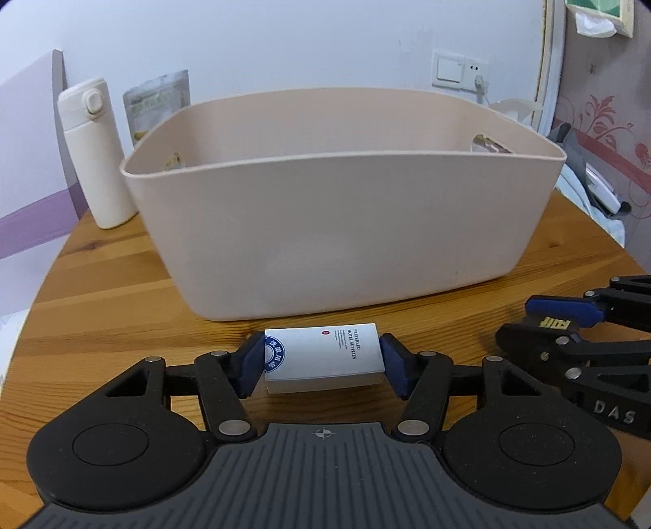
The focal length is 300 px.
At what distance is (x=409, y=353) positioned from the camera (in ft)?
0.371

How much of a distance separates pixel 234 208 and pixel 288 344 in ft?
0.224

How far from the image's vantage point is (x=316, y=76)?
52.4 centimetres

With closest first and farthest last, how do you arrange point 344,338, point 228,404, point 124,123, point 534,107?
point 228,404 → point 344,338 → point 534,107 → point 124,123

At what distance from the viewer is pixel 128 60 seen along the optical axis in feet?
1.271

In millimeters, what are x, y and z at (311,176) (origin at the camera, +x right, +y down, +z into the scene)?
(-5, -38, 123)

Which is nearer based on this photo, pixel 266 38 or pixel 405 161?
pixel 405 161

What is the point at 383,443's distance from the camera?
0.056 m

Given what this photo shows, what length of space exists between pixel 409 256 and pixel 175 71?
1.841 feet

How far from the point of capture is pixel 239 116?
274mm

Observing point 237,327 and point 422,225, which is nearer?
point 422,225

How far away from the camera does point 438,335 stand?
0.196 meters

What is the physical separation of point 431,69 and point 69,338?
2.581 ft

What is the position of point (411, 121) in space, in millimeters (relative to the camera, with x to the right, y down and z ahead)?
(99, -165, 307)

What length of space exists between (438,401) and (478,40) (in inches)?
32.20

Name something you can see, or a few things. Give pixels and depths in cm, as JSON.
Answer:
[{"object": "cream flask", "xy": [96, 155], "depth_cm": 24.6}, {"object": "foil pouch", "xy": [157, 106], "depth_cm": 30.3}, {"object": "large beige bin", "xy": [346, 244], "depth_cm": 15.6}, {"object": "wooden table", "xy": [102, 293], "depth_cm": 22.7}, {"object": "blue round logo", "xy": [274, 354], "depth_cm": 13.9}]

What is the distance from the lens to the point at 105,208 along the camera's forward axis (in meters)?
0.288

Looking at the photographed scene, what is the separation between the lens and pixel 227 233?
0.140 m
